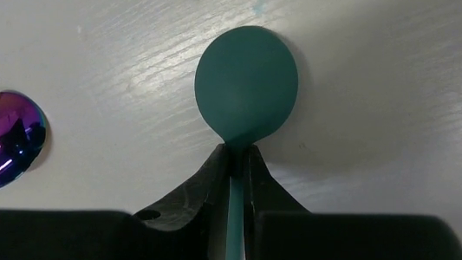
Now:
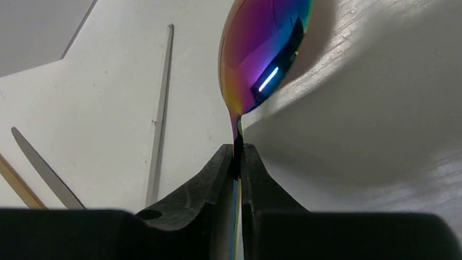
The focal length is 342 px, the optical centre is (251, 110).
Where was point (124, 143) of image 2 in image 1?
out of view
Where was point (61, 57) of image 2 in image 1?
out of view
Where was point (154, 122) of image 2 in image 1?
out of view
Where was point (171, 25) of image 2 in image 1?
out of view
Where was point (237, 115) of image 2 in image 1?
moved
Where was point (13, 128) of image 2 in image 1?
out of view
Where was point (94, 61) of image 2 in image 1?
out of view
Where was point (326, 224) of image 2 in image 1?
on the gripper
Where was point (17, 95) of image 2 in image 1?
out of view
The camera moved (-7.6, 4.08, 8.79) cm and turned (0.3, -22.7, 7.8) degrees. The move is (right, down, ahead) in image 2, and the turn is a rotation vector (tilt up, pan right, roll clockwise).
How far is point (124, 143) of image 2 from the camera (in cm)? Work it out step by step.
In image 1: out of view, so can't triangulate
Depth by eye ≈ 20.1 cm
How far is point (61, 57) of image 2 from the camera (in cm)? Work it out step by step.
In image 1: out of view, so can't triangulate
Depth by eye ≈ 19.9 cm
